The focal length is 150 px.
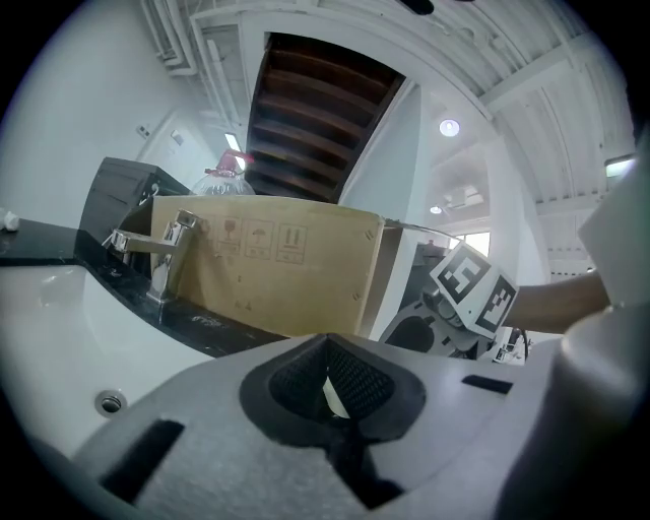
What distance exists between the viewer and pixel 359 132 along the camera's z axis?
1.318 metres

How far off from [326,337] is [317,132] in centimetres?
197.1

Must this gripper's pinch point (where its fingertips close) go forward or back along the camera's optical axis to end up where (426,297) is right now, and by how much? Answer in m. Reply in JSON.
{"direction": "forward", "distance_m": 0.064}

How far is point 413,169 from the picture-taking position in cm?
64.2

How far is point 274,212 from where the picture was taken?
26.2 cm

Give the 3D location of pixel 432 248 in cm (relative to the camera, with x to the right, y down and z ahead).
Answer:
(58.3, -5.7, 74.0)

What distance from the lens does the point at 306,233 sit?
10.67 inches

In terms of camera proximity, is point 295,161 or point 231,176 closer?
point 231,176

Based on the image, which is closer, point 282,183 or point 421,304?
point 421,304

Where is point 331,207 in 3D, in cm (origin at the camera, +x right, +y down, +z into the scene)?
(1.1, -9.2, 26.8)

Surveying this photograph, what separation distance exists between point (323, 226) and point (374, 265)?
12.7cm

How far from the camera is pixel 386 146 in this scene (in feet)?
3.596

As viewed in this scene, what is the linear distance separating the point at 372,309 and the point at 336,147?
1.704 m

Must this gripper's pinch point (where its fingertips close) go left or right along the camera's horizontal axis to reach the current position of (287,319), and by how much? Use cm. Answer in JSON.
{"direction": "left", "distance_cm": 8.5}

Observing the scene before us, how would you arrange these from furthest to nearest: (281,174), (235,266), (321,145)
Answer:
(281,174) > (321,145) > (235,266)

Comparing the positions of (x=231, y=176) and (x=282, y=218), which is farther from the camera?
(x=231, y=176)

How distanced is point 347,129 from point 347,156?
302 mm

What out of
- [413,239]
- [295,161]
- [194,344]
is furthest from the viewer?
[295,161]

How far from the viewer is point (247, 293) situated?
0.913 feet

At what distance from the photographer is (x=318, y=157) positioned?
1.674 metres

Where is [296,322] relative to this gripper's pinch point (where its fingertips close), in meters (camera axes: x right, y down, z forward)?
(-0.069, 0.079, 0.191)

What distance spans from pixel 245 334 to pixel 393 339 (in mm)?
255

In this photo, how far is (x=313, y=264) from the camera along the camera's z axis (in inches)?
11.07

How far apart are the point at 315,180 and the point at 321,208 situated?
192.9cm

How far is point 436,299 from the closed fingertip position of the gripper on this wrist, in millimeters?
132

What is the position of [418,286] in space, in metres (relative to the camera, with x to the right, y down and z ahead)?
(0.498, 0.150, 0.737)

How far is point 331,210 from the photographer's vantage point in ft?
0.882
